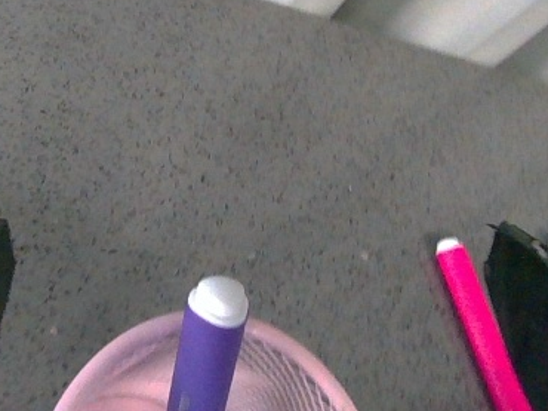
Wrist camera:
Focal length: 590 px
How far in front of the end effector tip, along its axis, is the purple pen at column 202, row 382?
Around 0.012 metres.
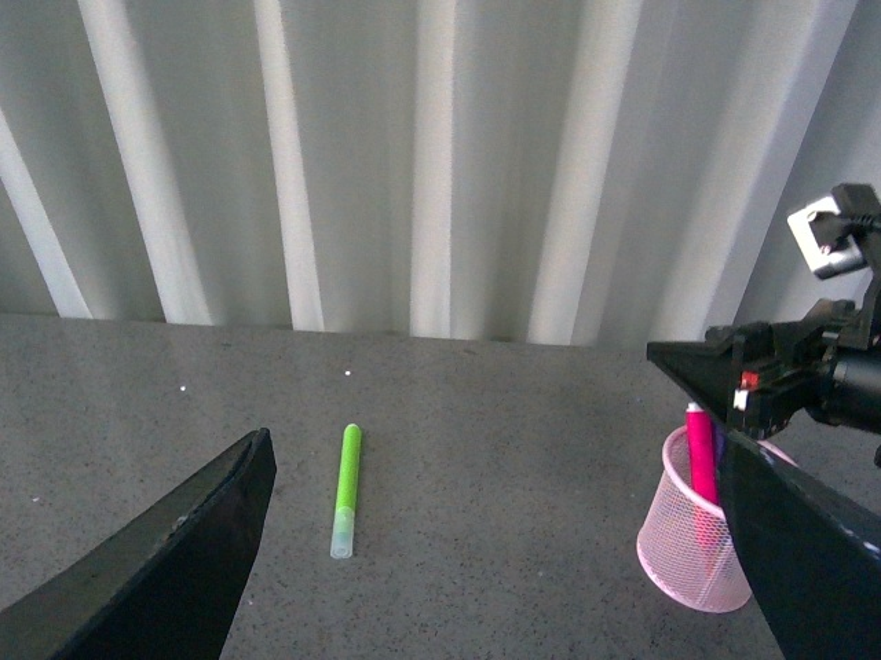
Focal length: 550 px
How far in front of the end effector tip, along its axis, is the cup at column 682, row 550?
Around 0.166 metres.
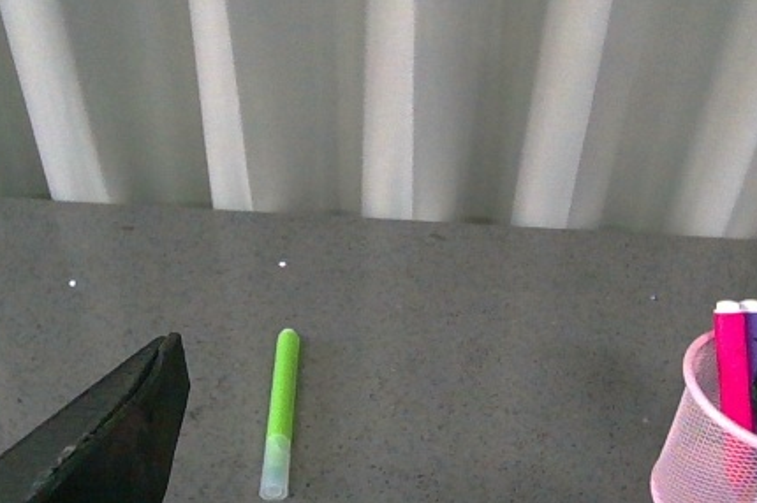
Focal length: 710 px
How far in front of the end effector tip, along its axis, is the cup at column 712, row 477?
Around 0.167 metres.
